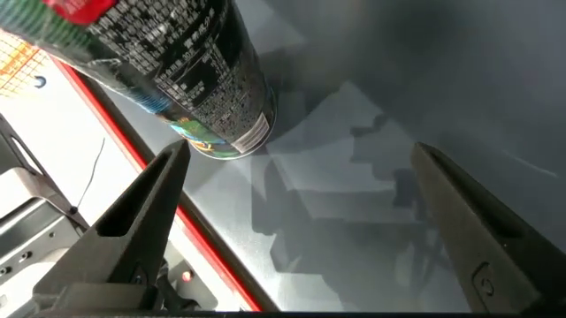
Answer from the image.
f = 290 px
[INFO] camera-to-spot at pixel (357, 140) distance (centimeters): 22
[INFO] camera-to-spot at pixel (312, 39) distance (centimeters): 24
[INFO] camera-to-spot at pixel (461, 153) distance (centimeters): 21
